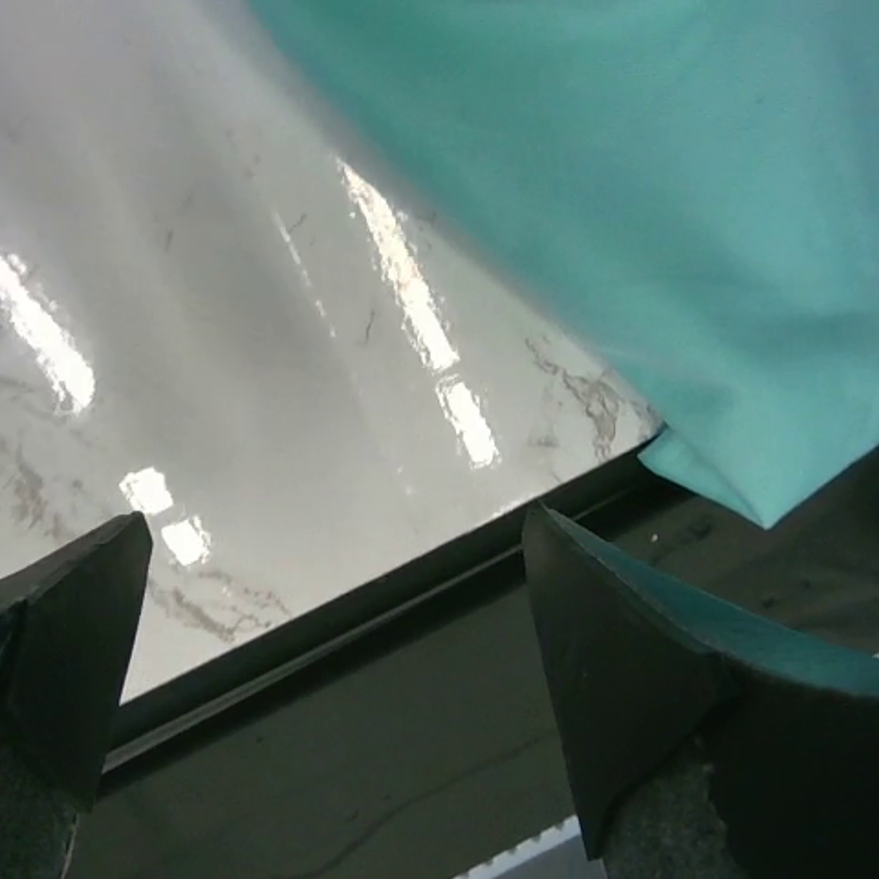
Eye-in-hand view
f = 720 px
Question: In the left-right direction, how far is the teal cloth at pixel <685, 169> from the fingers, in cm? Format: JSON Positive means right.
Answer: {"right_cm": 10.4}

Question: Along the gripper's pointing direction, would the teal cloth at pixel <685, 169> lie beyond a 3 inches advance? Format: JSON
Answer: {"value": true}

